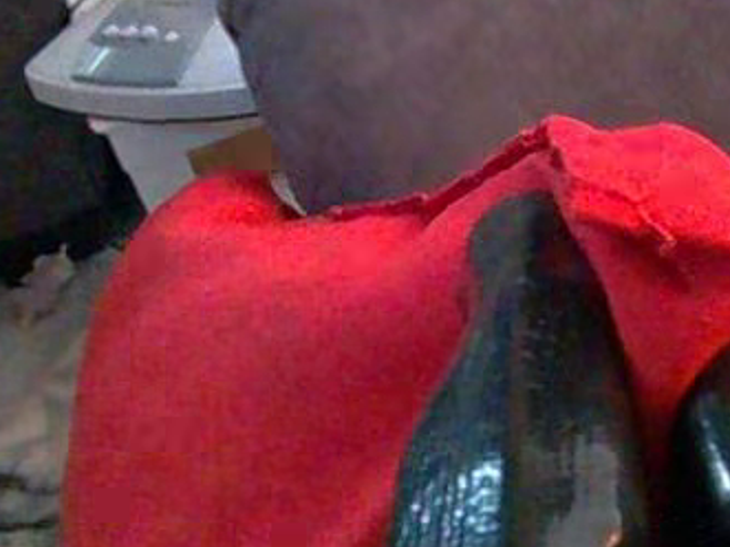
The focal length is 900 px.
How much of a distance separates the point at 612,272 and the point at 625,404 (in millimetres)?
10

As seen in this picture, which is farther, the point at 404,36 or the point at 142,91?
the point at 142,91

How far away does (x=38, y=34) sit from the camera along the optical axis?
0.959 meters

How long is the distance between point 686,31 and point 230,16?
0.219 meters

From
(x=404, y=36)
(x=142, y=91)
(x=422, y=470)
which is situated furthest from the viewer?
(x=142, y=91)

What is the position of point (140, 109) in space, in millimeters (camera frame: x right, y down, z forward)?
(-177, -132, 730)

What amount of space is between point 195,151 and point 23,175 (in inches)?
12.91

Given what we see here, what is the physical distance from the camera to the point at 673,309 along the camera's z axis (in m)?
0.061

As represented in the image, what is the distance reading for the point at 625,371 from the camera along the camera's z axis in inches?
2.40

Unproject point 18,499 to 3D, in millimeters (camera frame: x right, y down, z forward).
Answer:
(-330, 215, 935)

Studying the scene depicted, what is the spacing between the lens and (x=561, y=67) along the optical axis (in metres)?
0.343

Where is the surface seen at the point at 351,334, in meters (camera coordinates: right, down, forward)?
(-0.001, 0.007, 0.114)

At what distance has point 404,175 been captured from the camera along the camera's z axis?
343 millimetres

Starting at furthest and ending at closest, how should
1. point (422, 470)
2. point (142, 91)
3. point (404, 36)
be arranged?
point (142, 91) > point (404, 36) > point (422, 470)

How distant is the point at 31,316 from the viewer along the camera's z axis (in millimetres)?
1095

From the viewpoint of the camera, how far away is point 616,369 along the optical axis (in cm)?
6.0

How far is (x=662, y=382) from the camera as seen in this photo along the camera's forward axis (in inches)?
2.41

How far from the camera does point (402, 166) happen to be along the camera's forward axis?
34.4 centimetres

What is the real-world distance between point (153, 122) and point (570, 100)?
1.543 ft

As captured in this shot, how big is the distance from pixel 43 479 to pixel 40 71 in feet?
1.339

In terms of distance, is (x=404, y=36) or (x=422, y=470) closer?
(x=422, y=470)

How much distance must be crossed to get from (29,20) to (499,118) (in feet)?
2.477
